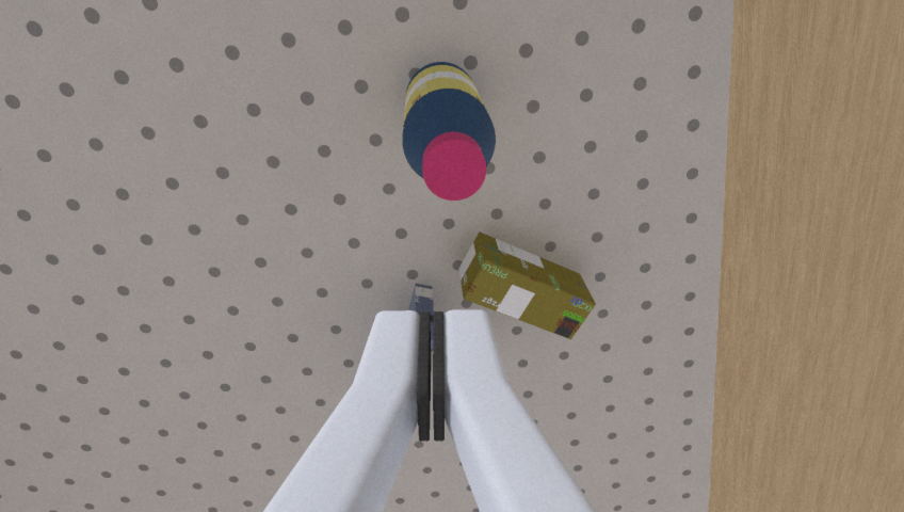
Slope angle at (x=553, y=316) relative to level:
0°
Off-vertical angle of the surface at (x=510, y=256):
0°
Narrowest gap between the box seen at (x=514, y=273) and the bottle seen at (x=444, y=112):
9 centimetres
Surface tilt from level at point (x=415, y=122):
68°
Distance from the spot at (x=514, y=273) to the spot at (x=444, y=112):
17 centimetres
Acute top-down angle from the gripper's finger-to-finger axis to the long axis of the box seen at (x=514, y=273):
26°
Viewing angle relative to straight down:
28°
